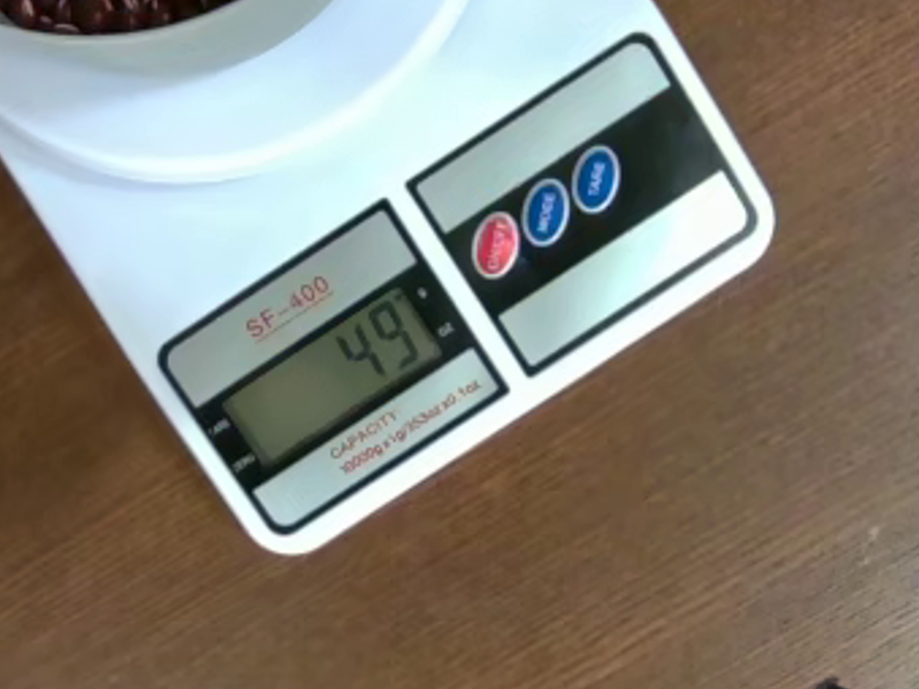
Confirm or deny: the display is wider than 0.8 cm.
yes

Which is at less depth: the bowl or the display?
the bowl

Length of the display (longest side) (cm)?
~5.1 cm

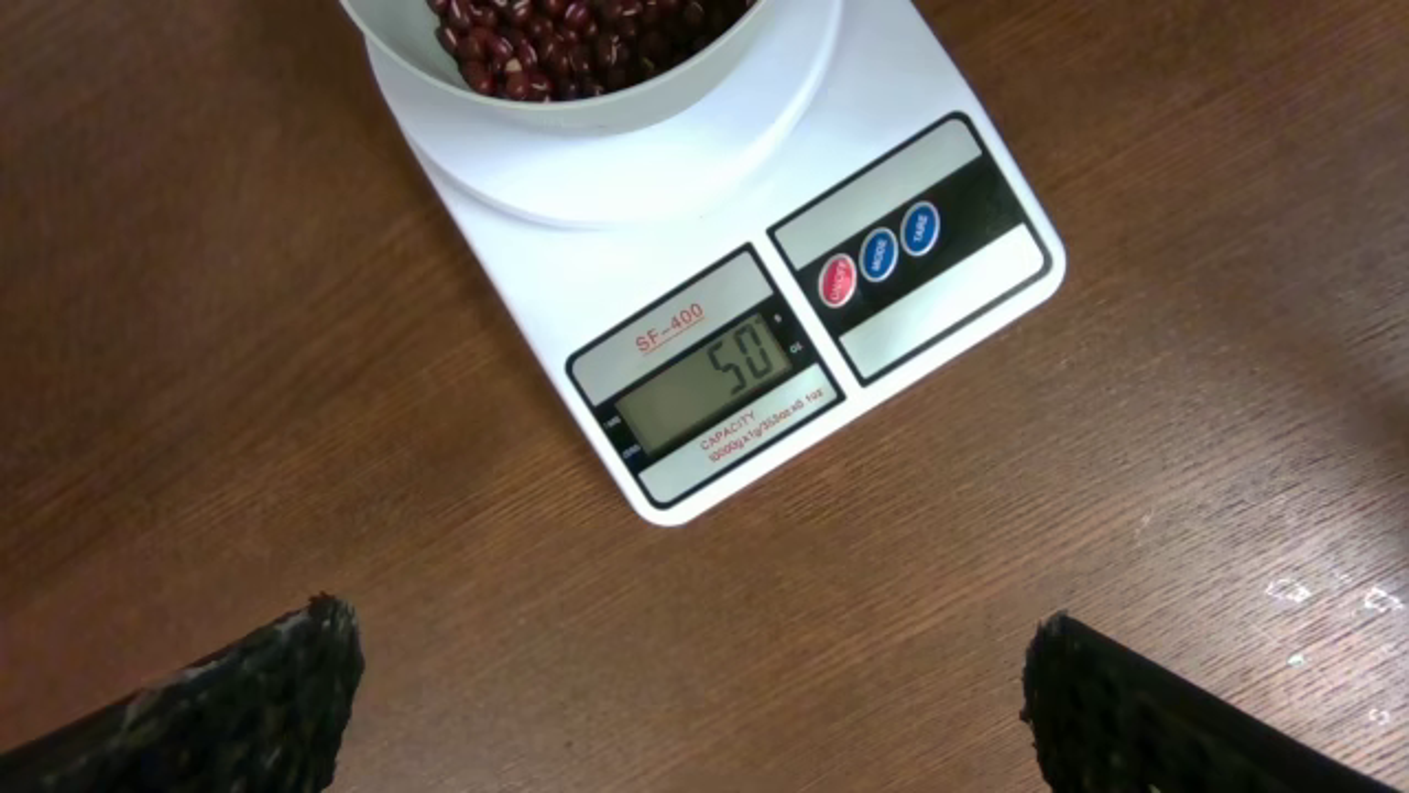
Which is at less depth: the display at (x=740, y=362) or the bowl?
the bowl

